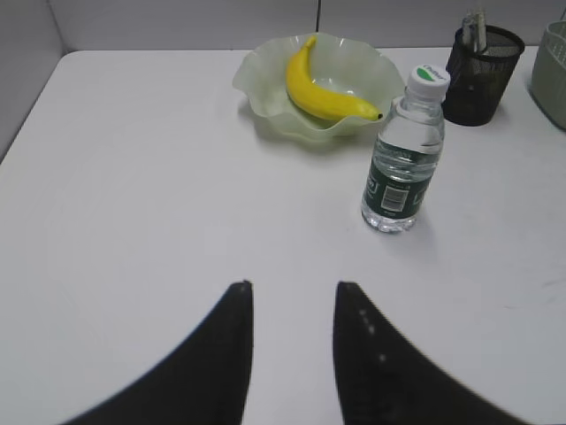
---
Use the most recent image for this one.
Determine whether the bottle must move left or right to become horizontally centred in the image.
Left.
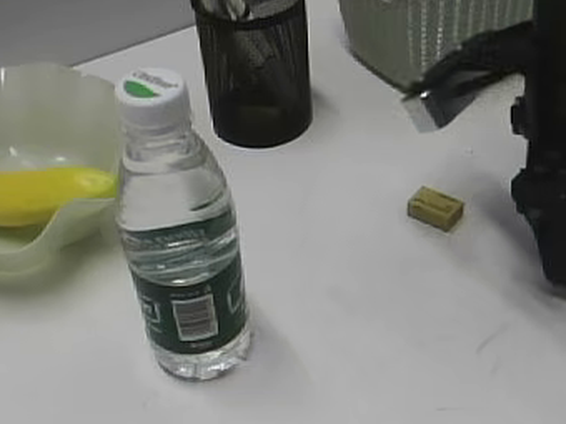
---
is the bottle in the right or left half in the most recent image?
Left.
